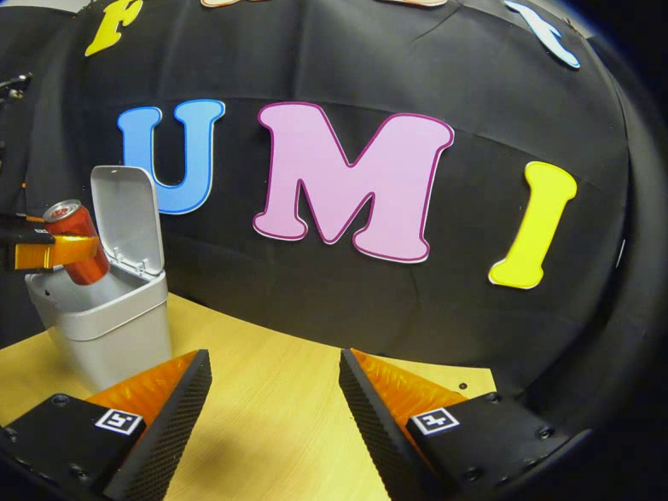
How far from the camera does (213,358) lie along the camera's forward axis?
57.3cm

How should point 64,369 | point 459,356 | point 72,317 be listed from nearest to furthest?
point 72,317 < point 64,369 < point 459,356

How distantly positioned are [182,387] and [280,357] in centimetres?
60.3

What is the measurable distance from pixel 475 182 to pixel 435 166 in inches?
3.61

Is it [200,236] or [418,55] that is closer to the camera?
[418,55]

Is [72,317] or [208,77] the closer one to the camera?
[72,317]

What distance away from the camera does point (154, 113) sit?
0.466m

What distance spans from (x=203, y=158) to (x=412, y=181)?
0.447m

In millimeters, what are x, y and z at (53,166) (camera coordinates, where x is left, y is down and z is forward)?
(910, -322, 494)

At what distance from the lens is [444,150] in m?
0.458

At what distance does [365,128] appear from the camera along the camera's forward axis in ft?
1.520

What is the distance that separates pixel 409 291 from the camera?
598mm

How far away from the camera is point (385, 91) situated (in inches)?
16.91

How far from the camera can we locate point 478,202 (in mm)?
487

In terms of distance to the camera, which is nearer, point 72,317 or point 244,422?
point 72,317

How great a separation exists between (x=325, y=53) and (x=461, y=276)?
1.949 feet

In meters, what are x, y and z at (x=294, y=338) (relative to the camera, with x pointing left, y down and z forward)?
(0.101, 0.283, 0.730)

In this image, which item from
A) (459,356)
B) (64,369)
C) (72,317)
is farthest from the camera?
(459,356)

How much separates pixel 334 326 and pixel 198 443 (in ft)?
1.502

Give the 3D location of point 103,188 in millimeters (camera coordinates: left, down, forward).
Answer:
(410, -130, 350)

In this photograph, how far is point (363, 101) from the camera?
0.443 meters

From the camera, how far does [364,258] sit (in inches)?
22.80

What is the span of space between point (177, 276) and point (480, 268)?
80.3 cm
